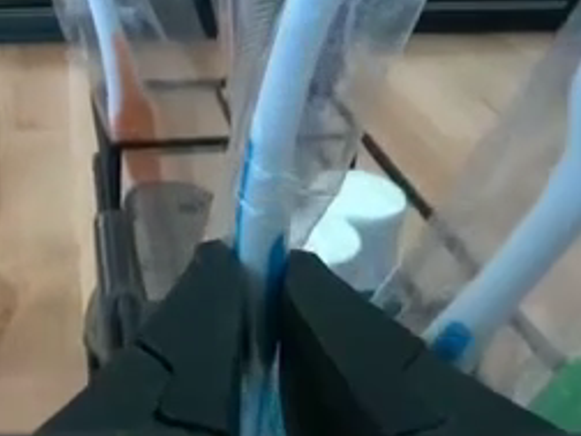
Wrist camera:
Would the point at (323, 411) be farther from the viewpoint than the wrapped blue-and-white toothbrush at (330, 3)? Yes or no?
no
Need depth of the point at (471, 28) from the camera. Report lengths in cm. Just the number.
66.0
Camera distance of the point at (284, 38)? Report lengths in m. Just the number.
0.099
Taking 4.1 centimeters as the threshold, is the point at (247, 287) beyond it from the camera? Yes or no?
yes
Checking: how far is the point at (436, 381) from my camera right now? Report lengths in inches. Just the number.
2.8
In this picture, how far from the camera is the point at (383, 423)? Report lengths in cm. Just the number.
6.3
